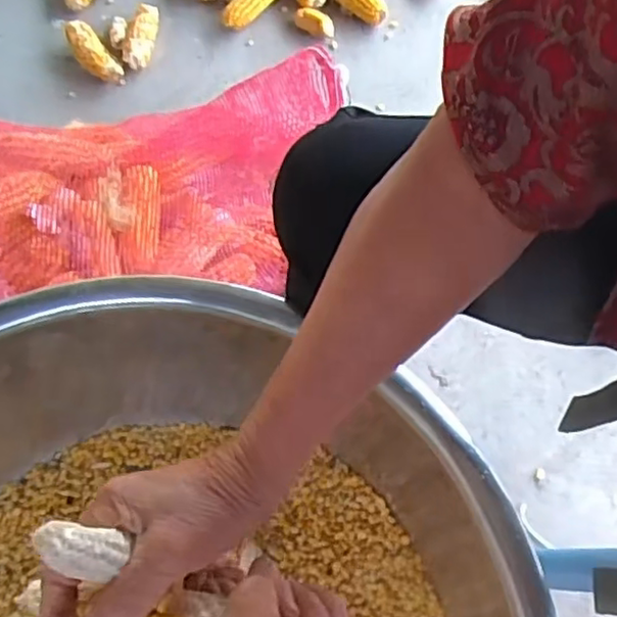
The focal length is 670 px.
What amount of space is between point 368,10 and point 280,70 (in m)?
0.34

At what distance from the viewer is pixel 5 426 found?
748mm

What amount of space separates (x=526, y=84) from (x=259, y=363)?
552 mm

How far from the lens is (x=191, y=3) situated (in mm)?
1109

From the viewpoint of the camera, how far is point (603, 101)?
24.4 cm

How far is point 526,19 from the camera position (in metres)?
0.27

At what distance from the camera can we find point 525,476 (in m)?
0.78

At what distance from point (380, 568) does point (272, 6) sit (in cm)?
86.0

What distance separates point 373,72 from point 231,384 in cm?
55.8

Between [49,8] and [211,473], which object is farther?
[49,8]

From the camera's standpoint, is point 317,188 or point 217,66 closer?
point 317,188

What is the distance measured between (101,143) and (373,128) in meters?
0.64

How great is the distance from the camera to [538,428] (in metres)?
0.80

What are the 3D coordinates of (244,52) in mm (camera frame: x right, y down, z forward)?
(-102, -410, 1075)

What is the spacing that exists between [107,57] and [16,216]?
0.35 metres

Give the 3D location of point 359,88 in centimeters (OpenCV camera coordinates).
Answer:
(7.9, -34.3, 104.1)

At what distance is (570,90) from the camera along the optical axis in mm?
256

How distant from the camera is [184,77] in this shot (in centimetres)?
105.8

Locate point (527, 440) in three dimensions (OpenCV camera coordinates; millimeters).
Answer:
(261, 158, 797)

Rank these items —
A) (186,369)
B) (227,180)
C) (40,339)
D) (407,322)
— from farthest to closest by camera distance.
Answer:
(227,180) > (186,369) > (40,339) > (407,322)

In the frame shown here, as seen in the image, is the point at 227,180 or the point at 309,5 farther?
the point at 309,5

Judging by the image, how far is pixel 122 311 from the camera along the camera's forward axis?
67.8 cm

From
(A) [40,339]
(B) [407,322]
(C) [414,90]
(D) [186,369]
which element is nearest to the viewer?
(B) [407,322]
